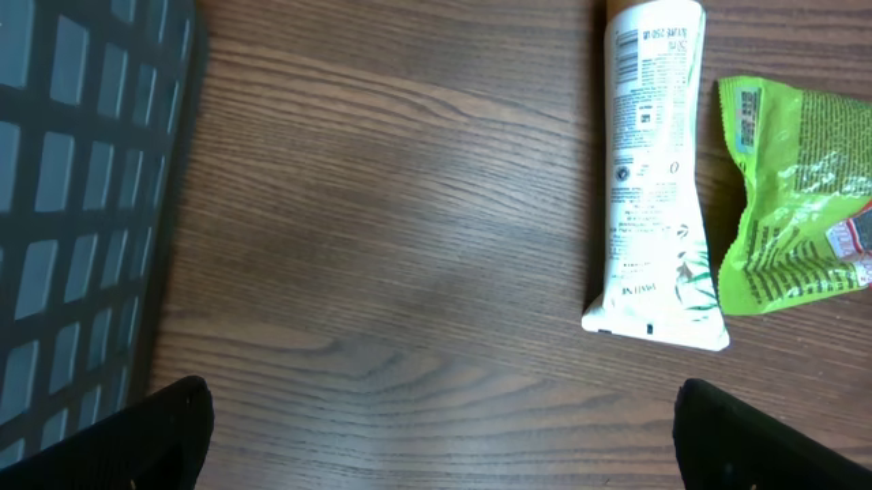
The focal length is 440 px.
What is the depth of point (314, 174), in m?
0.269
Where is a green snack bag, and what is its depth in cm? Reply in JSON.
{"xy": [797, 131], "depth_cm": 24.7}
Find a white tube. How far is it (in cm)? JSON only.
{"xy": [656, 305], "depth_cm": 23.8}
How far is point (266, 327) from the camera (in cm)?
27.6
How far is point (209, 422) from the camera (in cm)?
9.6
